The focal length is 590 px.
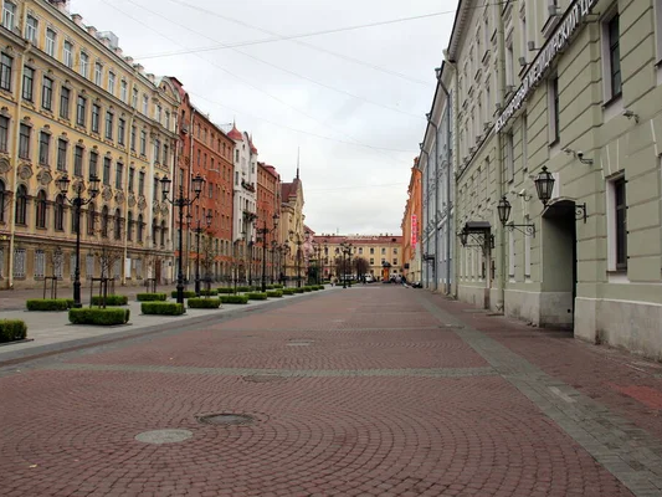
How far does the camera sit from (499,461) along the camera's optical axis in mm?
4979

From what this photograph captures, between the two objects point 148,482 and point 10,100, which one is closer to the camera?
point 148,482

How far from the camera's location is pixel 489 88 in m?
25.6

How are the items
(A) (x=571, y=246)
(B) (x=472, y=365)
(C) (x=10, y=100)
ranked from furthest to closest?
(C) (x=10, y=100)
(A) (x=571, y=246)
(B) (x=472, y=365)

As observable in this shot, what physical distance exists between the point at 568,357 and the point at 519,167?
10582 mm

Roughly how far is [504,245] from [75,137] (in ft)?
111

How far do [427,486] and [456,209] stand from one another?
35.5 meters

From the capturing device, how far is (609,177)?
1237cm

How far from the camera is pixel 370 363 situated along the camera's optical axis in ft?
34.8

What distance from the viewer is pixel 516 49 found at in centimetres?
2044

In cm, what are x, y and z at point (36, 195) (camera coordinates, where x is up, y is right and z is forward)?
(342, -1907, 3795)

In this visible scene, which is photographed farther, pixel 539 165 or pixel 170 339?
pixel 539 165

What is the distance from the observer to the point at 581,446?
17.7 feet

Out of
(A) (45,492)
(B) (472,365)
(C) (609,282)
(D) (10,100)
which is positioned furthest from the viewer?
(D) (10,100)

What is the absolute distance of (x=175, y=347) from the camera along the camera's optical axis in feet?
42.5

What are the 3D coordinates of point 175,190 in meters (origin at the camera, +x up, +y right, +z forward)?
(5.98, -16.08, 60.79)

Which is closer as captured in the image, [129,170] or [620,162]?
[620,162]

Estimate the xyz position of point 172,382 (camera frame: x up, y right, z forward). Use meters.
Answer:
(-1.97, -2.34, 8.65)

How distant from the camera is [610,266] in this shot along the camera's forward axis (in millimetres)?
12380

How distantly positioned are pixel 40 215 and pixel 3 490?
38331 mm

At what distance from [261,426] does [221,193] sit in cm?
7197

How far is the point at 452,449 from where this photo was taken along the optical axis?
5.34 meters

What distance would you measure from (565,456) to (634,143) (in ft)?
26.0
